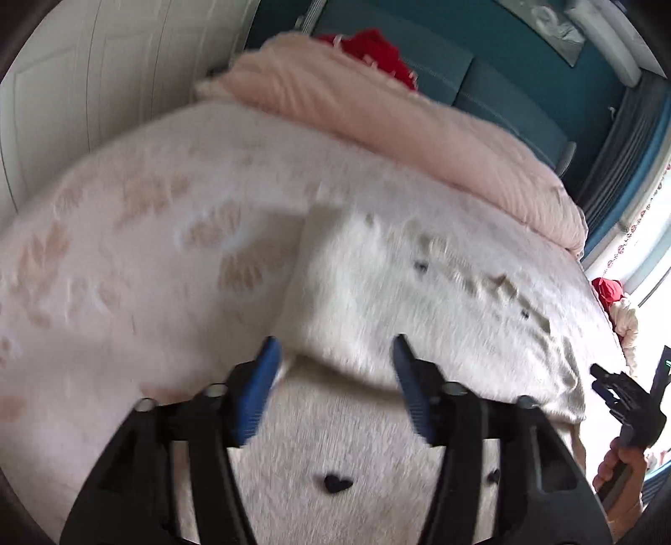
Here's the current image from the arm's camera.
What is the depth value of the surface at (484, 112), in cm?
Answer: 105.8 cm
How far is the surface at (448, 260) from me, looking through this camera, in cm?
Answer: 34.3 cm
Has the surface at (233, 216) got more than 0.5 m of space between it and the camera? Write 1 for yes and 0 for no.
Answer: 0
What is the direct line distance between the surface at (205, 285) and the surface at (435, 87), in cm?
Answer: 143.6 cm
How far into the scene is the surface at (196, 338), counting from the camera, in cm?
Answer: 15.8 cm
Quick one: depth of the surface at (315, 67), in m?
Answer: 0.487 m
